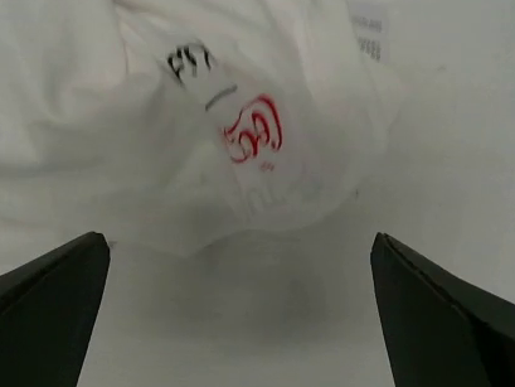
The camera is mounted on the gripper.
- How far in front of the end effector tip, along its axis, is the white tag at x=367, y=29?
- 110 millimetres ahead.
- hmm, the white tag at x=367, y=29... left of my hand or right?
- Right, judging by the image.
